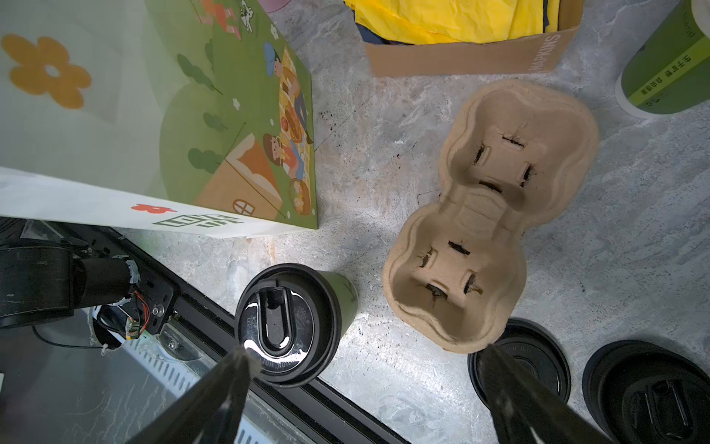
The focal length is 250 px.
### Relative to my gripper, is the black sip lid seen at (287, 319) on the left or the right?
left

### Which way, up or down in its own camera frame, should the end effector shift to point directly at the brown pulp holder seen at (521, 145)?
up

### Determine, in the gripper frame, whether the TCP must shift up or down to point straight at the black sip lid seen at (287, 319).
down

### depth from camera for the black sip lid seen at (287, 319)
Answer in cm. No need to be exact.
19

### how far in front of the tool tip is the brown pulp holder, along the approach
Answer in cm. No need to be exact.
18

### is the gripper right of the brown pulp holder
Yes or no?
No

